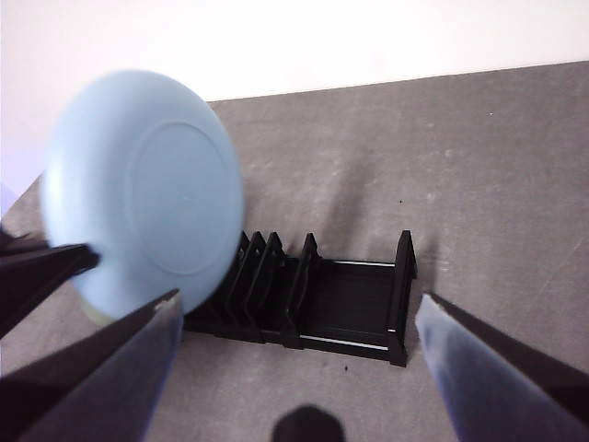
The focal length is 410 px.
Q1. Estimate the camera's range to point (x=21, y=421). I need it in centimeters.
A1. 6.4 centimeters.

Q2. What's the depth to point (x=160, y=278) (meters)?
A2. 0.302 meters.

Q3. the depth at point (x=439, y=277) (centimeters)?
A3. 48.5 centimeters.

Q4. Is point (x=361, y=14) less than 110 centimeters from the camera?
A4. Yep.

